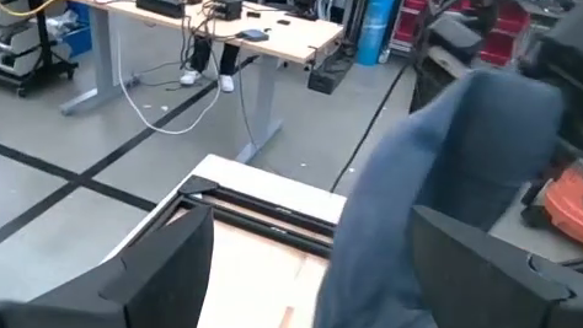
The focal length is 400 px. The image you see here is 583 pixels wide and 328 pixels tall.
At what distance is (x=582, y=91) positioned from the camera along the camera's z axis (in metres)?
0.243

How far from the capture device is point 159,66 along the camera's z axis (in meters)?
3.338

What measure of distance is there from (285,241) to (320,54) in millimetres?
1466

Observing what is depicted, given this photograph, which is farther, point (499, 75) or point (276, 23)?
point (276, 23)

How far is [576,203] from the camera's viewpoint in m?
2.175

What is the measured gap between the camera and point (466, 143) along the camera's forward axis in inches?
6.19

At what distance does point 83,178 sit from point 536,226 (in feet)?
8.469

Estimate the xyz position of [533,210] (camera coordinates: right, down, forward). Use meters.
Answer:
(1.421, 0.275, 2.384)

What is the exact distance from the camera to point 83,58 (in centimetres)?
320.2

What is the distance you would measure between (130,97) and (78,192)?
111.6 cm

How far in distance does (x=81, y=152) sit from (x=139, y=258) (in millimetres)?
2496

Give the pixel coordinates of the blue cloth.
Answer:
(436, 203)

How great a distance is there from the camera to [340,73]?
2.116m

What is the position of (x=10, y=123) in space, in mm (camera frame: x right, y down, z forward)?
(-1735, -250, 2370)

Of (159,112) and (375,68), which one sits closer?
(159,112)

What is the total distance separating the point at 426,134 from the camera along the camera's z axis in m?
0.140

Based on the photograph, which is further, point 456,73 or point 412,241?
point 456,73

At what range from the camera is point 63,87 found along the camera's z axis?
2.841m
